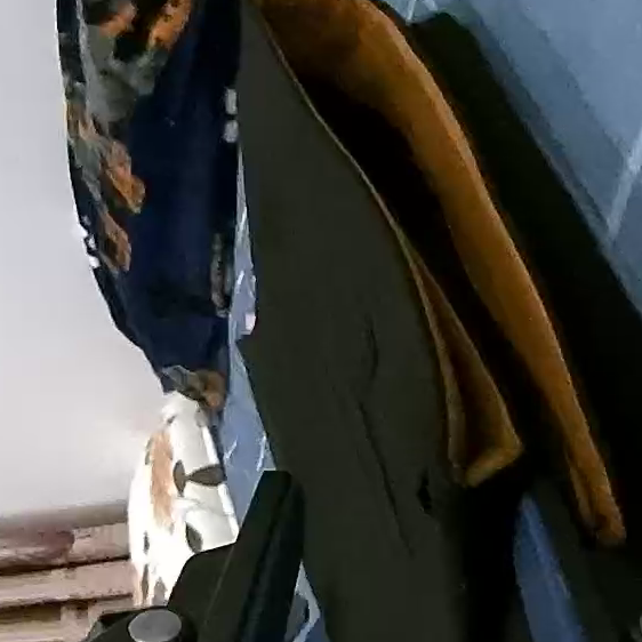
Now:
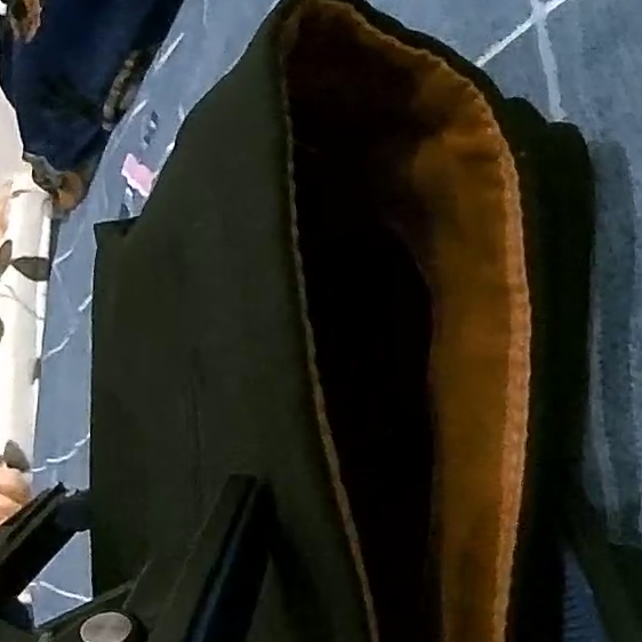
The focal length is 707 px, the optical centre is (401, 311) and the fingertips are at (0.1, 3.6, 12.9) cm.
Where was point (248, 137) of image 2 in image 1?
[280, 102]
